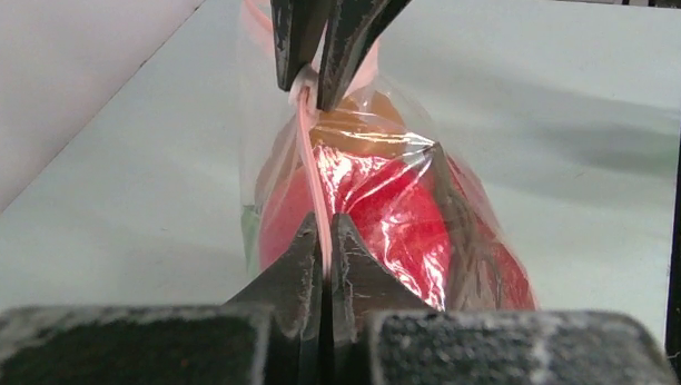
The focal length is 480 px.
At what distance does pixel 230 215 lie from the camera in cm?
51.7

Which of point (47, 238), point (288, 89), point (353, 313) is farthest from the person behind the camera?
point (47, 238)

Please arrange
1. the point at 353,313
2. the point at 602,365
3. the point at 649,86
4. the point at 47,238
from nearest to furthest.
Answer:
1. the point at 602,365
2. the point at 353,313
3. the point at 649,86
4. the point at 47,238

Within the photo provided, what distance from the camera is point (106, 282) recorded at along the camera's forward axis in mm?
500

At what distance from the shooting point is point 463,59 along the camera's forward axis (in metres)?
0.587

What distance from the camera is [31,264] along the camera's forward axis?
535 millimetres

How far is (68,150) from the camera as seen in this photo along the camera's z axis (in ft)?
2.108

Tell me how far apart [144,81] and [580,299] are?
24.77 inches

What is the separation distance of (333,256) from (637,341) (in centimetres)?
7.7

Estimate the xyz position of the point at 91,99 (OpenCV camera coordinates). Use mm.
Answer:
(-361, -135, 681)

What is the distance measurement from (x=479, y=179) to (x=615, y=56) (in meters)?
0.238

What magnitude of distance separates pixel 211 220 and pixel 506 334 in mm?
508

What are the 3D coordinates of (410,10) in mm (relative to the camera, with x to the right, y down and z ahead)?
(99, -259, 669)

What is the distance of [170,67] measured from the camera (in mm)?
711

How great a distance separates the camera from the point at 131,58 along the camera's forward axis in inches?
28.60

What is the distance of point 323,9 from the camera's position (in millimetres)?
136

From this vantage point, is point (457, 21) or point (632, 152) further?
point (457, 21)

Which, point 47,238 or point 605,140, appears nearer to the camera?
point 605,140

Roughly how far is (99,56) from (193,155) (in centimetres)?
24.2

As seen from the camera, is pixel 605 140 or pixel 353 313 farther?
pixel 605 140

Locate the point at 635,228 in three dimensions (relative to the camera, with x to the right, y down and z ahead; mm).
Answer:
(257, 31, 419)

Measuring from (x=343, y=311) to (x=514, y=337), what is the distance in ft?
0.153

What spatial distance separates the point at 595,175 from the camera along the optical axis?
1.502 feet
